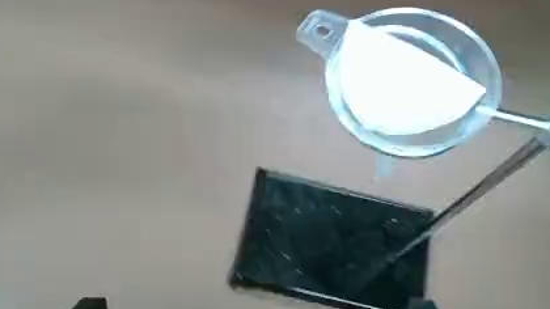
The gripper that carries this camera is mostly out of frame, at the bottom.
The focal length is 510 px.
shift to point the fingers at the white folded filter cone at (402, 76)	Right: 6.6 cm, up: 7.0 cm.
